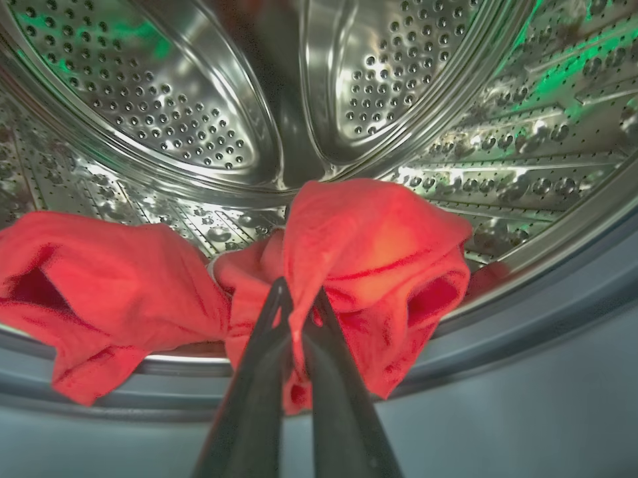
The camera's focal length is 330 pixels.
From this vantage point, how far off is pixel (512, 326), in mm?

132

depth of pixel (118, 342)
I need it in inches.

5.4

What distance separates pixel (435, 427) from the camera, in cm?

13.6

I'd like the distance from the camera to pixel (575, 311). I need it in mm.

116

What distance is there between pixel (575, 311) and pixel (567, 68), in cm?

18.9

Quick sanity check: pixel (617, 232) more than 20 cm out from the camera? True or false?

False.

